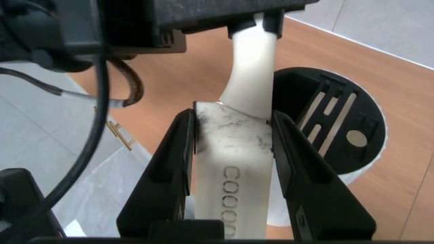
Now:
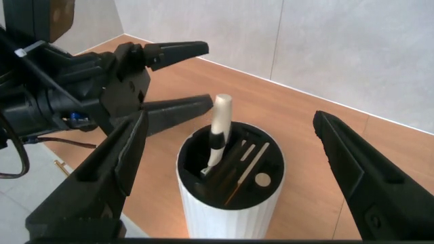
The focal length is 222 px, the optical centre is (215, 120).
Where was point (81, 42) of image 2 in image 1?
out of view
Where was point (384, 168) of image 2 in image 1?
on the gripper
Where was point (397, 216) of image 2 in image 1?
on the gripper
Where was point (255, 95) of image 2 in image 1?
[312, 49]
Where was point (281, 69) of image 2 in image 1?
[349, 18]
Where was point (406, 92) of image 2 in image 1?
out of view
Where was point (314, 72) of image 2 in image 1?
[397, 21]
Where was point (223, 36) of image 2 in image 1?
out of view
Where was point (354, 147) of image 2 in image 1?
on the gripper
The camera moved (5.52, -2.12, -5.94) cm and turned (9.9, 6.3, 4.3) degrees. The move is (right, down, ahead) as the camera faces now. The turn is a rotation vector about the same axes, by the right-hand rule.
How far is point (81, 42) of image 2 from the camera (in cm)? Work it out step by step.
Match in image 1: out of view, so can't triangulate
Estimated depth ≈ 94.0 cm
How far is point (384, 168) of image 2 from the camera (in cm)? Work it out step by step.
Match in image 1: it moves with the camera, so can't triangulate
Estimated depth ≈ 8.6 cm
